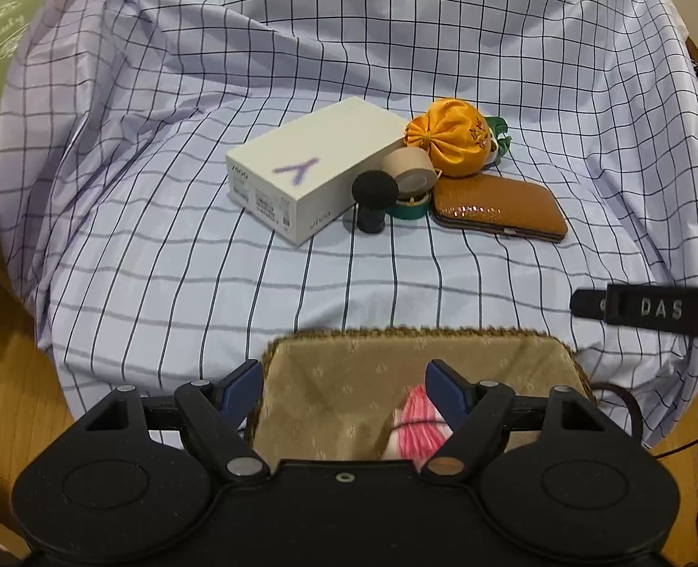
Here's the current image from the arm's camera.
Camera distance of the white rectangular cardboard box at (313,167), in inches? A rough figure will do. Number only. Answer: 10
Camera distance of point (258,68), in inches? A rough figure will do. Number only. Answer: 16
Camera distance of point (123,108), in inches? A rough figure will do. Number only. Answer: 13
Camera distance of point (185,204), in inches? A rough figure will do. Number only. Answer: 12
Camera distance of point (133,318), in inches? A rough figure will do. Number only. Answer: 9
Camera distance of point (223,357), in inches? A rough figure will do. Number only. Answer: 9
